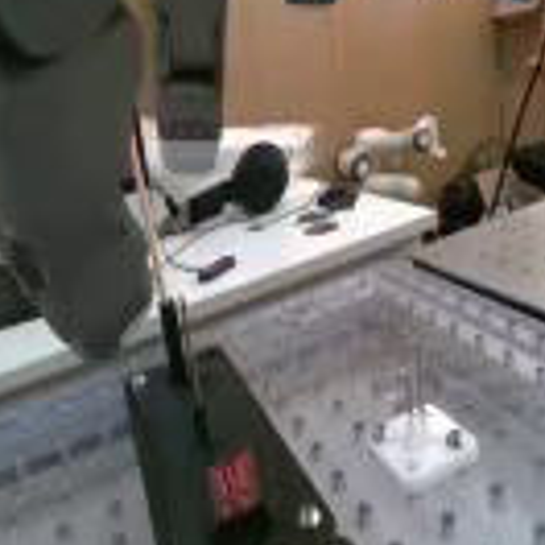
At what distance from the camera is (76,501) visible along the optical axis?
0.300 meters

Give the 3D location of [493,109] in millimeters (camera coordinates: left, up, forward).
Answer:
(-1283, 713, 3198)

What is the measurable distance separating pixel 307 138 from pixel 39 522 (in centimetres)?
101.0

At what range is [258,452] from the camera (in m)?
0.289

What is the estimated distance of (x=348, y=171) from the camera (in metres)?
2.637

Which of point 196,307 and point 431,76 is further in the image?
point 431,76

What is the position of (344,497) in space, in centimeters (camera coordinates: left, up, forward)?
(-3.2, -7.4, 25.6)

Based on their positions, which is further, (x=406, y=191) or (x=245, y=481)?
(x=406, y=191)

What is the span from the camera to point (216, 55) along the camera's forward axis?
0.456 feet

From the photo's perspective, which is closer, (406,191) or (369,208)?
(369,208)

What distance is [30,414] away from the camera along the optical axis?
398mm

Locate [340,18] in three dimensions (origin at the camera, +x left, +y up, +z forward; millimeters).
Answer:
(-346, 972, 2791)

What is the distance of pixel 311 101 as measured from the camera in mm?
2774

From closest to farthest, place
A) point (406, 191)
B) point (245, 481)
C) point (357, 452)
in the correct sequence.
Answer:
1. point (245, 481)
2. point (357, 452)
3. point (406, 191)

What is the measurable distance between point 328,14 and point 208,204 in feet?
6.337

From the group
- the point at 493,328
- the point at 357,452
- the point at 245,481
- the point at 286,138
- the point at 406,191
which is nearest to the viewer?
the point at 245,481

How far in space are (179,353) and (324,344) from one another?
0.097 metres

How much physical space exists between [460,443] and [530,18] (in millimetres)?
3178

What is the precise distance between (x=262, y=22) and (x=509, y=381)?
8.287 ft

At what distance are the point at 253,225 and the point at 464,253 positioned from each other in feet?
1.860

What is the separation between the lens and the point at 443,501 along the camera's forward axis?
23.9 centimetres

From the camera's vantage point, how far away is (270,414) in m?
0.328

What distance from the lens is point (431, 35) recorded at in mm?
3001
